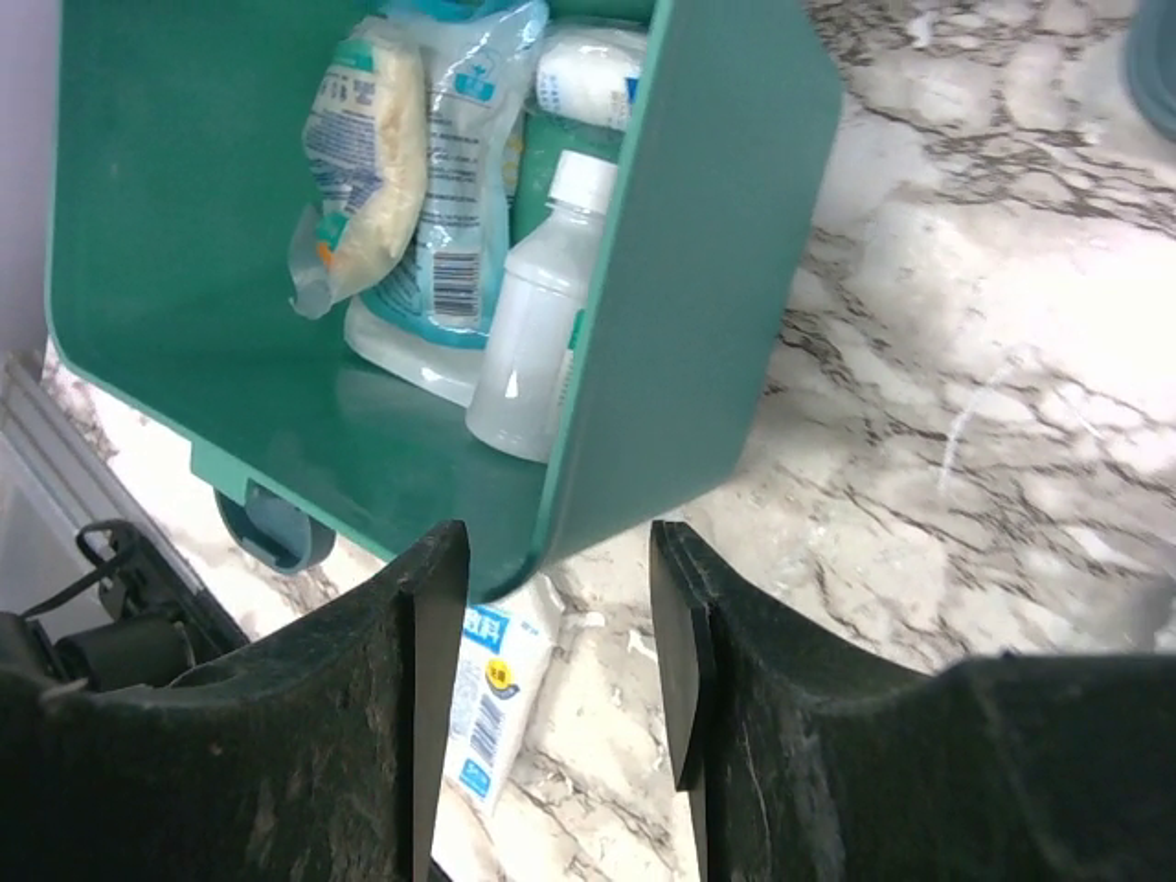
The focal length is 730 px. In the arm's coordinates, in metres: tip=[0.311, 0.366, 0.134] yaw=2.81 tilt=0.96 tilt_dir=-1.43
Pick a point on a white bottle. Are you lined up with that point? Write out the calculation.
White bottle: pixel (511, 414)
Spot straight below the gripper: (558, 533)
Error right in the picture ≈ -0.067 m
Error up in the picture ≈ 0.023 m
Picture right, in the arm's axes = (cos(yaw), sin(yaw)) = (cos(2.81), sin(2.81)) = (-0.946, 0.326)
Picture up, in the arm's axes = (-sin(yaw), cos(yaw)) = (-0.326, -0.946)
Move = error right × picture right + error up × picture up = -0.067 × (-0.946, 0.326) + 0.023 × (-0.326, -0.946) = (0.056, -0.044) m
New position = tip + move = (0.311, 0.366) + (0.056, -0.044) = (0.367, 0.322) m
Distance to move = √(0.056² + (-0.044)²) = 0.071 m
Lined up (within 0.02 m)? 0.071 ≥ 0.02, so no
